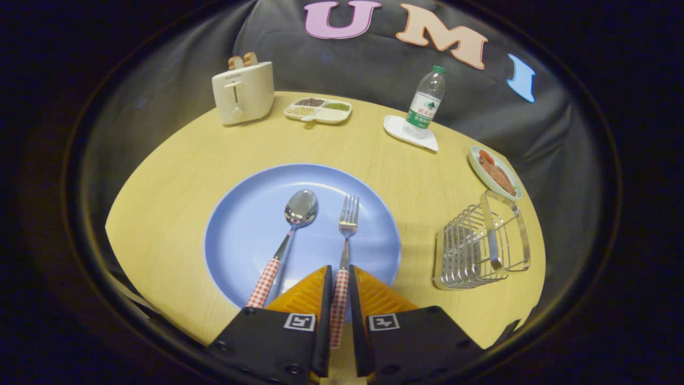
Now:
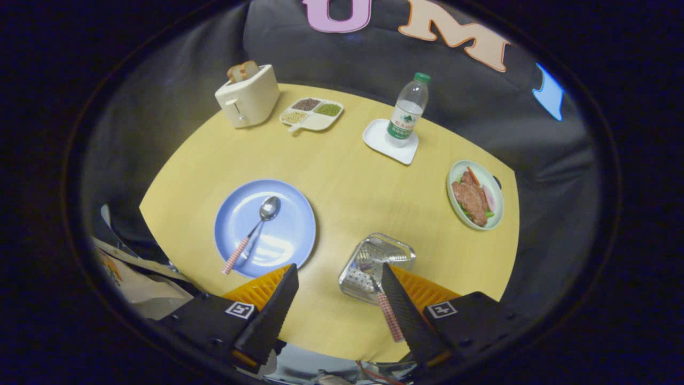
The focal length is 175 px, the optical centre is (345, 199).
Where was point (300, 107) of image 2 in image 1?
[305, 104]
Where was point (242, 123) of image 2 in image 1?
[238, 116]
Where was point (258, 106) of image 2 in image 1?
[261, 95]
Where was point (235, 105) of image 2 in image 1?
[235, 91]
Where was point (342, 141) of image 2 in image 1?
[364, 132]
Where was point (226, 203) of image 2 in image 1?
[226, 202]
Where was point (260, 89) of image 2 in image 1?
[265, 78]
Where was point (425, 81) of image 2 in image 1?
[442, 72]
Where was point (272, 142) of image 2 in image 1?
[280, 134]
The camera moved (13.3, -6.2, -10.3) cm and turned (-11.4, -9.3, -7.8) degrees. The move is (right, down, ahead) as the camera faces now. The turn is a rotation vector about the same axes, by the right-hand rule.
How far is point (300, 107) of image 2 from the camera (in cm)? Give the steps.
In image 1: (305, 104)
Lens distortion: too large to triangulate
Depth ≈ 44.9 cm
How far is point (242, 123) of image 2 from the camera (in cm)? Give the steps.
In image 1: (238, 116)
Lens distortion: too large to triangulate
Depth ≈ 40.4 cm
